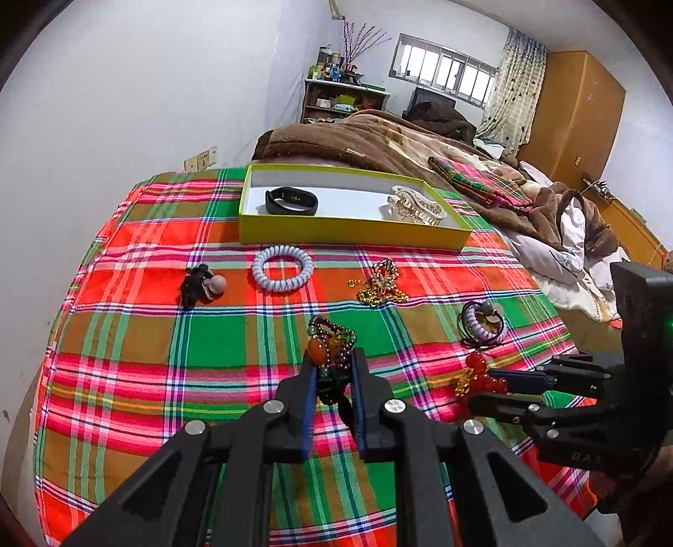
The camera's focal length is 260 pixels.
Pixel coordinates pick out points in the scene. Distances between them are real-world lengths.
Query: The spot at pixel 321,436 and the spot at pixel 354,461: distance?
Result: 2.5 centimeters
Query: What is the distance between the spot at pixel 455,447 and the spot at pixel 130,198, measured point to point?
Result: 43.7 centimeters
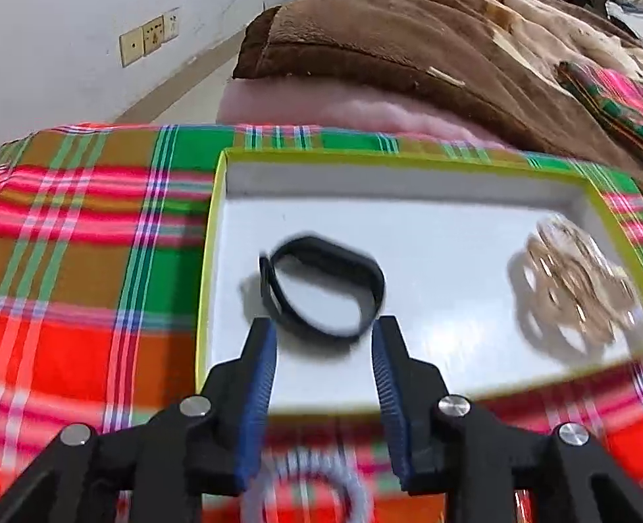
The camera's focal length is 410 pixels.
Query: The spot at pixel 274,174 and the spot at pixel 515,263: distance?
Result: 16.6 centimeters
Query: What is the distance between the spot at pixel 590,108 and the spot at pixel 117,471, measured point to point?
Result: 73.5 centimeters
